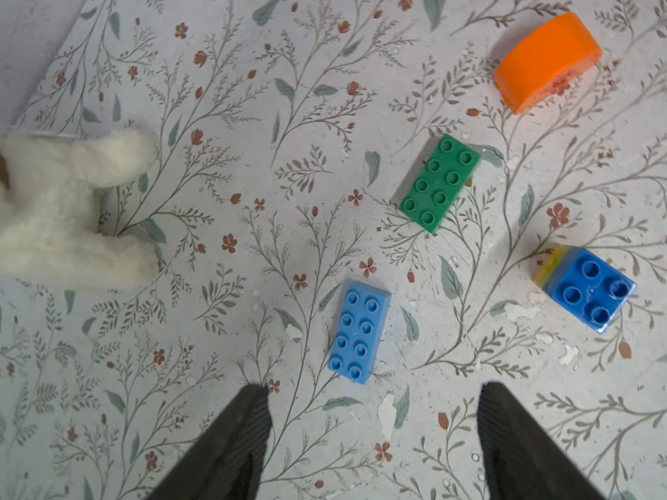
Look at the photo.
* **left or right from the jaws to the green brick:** right
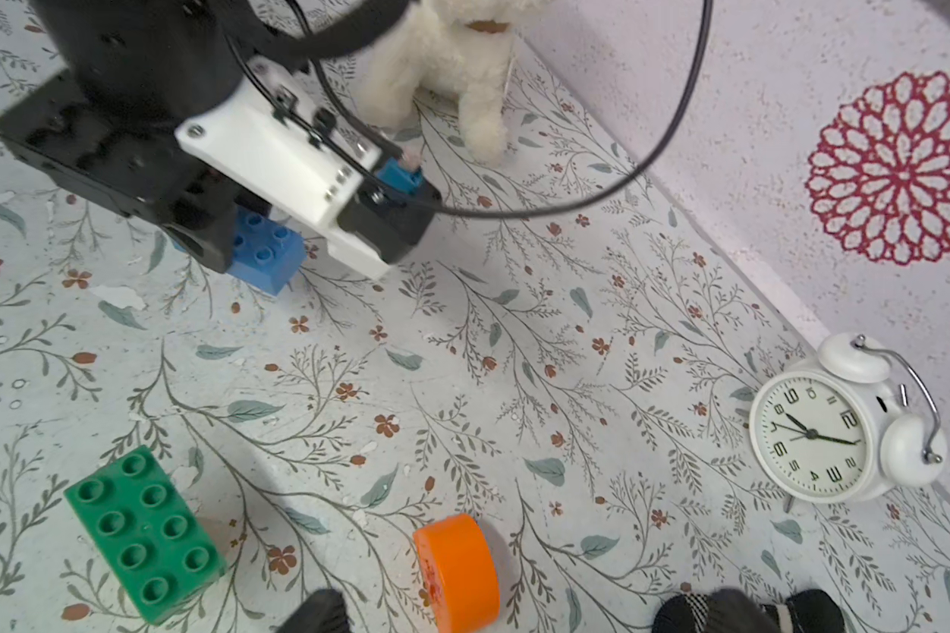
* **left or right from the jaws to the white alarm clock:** right
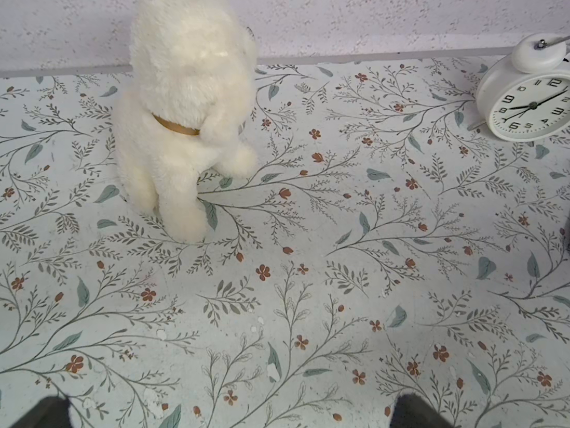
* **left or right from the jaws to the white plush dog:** left
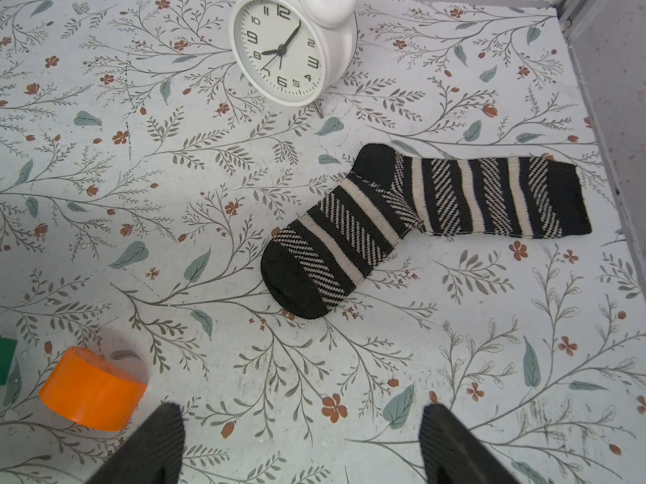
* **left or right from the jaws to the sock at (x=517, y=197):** right
